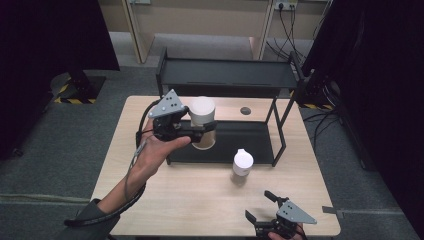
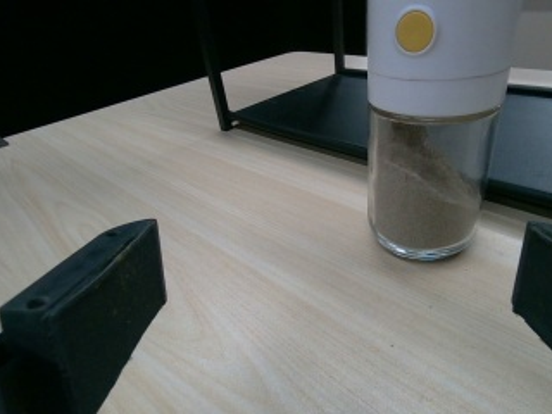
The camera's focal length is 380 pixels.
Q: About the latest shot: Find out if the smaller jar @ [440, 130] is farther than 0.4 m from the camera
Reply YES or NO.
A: NO
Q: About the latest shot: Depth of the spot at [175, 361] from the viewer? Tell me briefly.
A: Its depth is about 0.156 m.
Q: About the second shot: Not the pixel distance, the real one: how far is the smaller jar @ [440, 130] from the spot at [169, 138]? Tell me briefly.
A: Around 0.282 m.
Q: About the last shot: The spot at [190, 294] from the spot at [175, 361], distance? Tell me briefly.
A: Looks like 0.038 m.
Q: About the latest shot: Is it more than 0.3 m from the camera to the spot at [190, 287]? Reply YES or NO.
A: NO
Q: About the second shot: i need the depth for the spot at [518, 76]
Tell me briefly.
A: The depth is 0.417 m.
